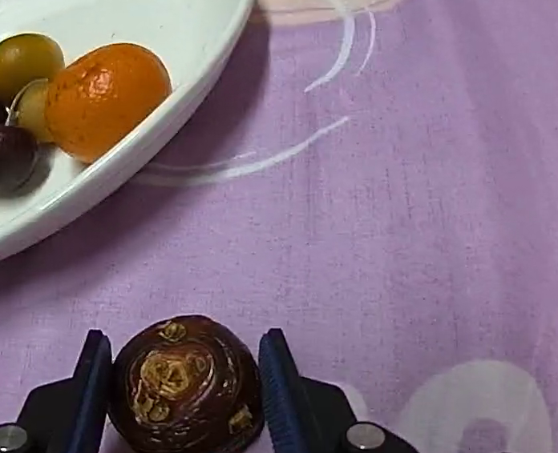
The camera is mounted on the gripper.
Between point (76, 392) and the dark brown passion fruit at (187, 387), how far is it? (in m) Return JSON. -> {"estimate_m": 0.027}
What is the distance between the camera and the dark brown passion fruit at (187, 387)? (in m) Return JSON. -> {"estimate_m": 0.106}
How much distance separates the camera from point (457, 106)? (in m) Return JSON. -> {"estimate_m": 0.166}
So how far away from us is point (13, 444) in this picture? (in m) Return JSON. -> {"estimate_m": 0.067}
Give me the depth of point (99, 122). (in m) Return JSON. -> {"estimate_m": 0.144}
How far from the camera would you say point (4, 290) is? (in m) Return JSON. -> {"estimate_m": 0.155}
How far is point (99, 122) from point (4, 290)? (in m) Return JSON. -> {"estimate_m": 0.071}
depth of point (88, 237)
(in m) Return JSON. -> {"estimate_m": 0.163}
